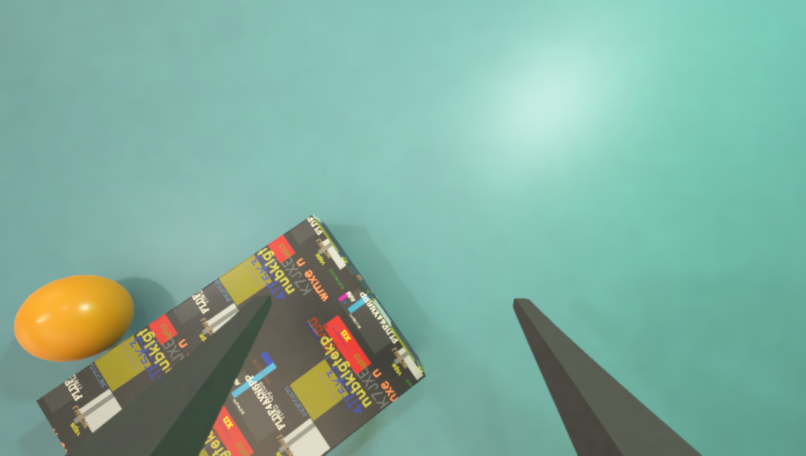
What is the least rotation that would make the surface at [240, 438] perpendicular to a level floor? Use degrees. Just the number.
90
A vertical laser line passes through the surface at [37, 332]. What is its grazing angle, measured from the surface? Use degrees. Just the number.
80
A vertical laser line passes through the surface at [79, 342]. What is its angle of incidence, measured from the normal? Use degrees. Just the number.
51
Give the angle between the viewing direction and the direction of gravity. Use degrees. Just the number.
8
